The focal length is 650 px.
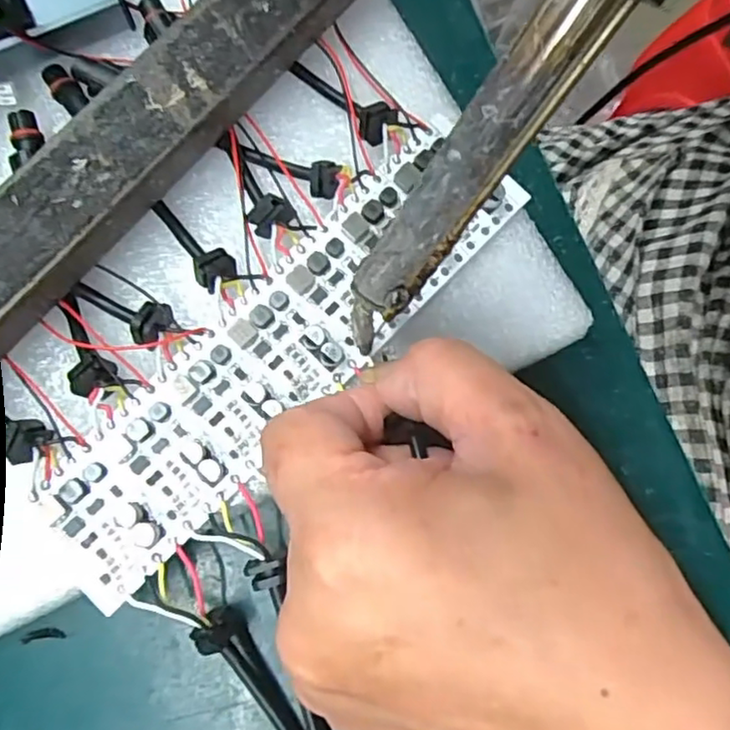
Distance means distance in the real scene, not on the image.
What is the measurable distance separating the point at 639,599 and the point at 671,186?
0.190 m

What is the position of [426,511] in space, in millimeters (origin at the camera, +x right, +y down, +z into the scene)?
(12, 28, 125)

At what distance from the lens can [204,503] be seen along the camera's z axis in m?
0.183

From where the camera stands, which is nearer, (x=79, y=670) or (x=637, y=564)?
(x=637, y=564)

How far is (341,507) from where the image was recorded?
0.126 meters

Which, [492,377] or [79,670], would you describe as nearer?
[492,377]

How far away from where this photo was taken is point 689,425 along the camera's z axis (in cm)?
22.2

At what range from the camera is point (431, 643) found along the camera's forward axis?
0.121 meters

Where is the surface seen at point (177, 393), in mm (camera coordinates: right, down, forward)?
(-54, 8, 187)

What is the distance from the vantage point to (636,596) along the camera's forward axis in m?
0.128

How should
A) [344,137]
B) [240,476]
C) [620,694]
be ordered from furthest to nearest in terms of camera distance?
1. [344,137]
2. [240,476]
3. [620,694]

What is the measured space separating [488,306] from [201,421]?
9.3 cm

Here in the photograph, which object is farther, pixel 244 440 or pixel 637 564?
pixel 244 440

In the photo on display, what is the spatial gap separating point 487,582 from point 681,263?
16.3cm

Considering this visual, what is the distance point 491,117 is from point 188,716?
0.178 metres

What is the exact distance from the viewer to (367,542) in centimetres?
12.1

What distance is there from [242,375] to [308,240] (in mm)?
46

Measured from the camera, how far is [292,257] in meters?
0.197

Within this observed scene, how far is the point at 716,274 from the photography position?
0.237 meters

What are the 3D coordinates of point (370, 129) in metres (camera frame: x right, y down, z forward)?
(0.002, -0.075, 0.205)

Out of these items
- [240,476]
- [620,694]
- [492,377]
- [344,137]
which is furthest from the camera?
[344,137]

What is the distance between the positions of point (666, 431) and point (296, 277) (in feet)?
0.416

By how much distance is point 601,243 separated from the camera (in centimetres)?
25.8
